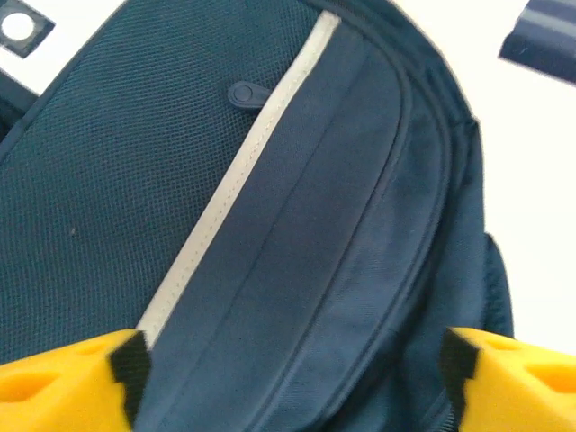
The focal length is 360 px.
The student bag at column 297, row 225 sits 156 mm from the camera.
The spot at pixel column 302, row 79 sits 165 mm from the camera.
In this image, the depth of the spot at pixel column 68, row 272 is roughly 149 mm.
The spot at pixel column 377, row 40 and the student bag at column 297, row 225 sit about 97 mm from each other.
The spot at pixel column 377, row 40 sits 168 mm from the camera.
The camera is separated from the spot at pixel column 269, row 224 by 155 mm.
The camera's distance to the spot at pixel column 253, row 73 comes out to 167 mm.
